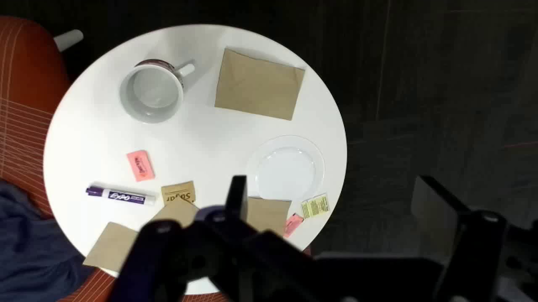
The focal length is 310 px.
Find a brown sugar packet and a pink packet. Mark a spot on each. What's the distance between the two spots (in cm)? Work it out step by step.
Brown sugar packet: pixel (178, 192), depth ≈ 63.5 cm
Pink packet: pixel (141, 165), depth ≈ 59.4 cm
Offset in the image plane ≈ 8.3 cm
Depth offset = 63.5 - 59.4 = 4.1 cm
Total distance = √(offset in the image plane² + depth offset²) = √(8.3² + 4.1²) = 9.3 cm
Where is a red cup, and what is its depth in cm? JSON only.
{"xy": [151, 95], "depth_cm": 53.6}
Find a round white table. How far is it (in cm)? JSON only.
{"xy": [210, 138], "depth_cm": 60.8}
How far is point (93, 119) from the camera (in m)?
0.542
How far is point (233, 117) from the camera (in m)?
0.602
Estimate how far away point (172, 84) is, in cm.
53.1
